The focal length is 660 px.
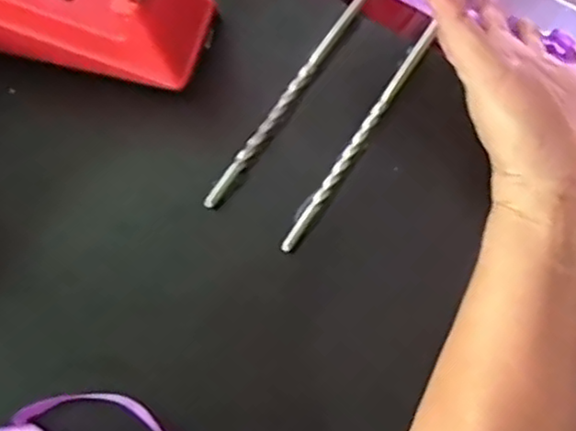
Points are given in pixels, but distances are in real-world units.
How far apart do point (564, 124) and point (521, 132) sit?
24mm

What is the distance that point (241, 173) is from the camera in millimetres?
385

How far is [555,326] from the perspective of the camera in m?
0.276

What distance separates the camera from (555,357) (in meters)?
0.273

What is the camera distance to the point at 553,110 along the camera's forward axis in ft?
0.976

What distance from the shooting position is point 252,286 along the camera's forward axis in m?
0.514

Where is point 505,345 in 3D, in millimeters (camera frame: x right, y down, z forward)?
(92, 55, 268)

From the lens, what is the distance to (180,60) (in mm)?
392

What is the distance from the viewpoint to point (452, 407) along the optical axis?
27.3 centimetres

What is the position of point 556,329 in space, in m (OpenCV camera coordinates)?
(0.119, 0.051, 0.276)

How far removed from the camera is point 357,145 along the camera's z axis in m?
0.373

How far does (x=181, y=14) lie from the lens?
0.383m

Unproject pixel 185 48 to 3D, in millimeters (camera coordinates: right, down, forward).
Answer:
(-53, -92, 391)
